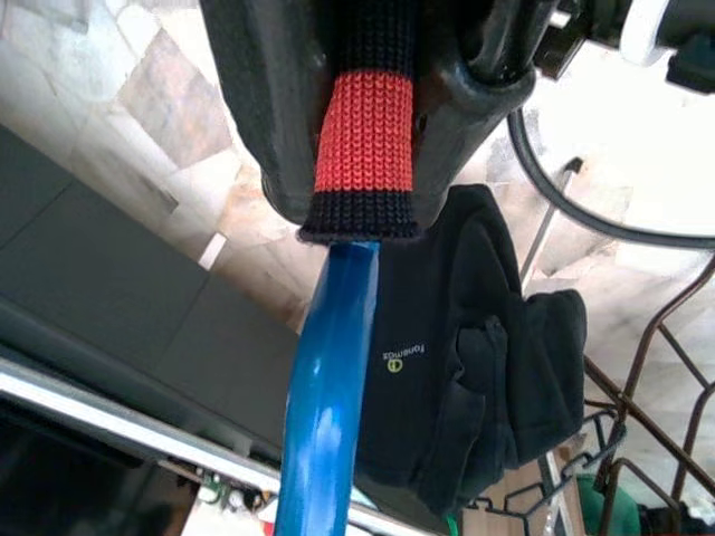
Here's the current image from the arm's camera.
nearest to cam (the surface at (618, 87)|the surface at (344, 359)):
The surface at (344, 359).
distance camera to the surface at (145, 190):
126 cm.
depth gap the surface at (135, 106) vs the surface at (83, 286):
16 cm.
distance from the surface at (618, 87) to the surface at (445, 357):
65 cm.
measured depth of the surface at (55, 345):
91 cm.
distance from camera to the surface at (445, 357):
72 cm.
